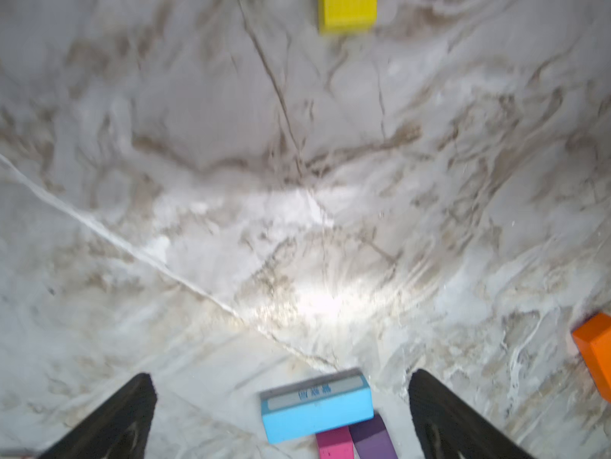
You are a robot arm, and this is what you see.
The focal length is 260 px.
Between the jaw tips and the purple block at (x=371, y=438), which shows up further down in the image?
The purple block at (x=371, y=438)
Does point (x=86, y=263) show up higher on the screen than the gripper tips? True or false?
True
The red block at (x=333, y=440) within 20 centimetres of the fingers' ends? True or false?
True
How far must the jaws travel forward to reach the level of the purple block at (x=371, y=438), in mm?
About 56 millimetres
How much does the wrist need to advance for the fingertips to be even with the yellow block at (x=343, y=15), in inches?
About 4.3 inches
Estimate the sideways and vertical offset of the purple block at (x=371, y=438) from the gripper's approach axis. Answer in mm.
74 millimetres to the right / 143 millimetres down
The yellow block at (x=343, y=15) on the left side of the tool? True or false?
False
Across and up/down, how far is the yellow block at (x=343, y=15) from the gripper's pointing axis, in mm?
33 millimetres to the right / 125 millimetres up
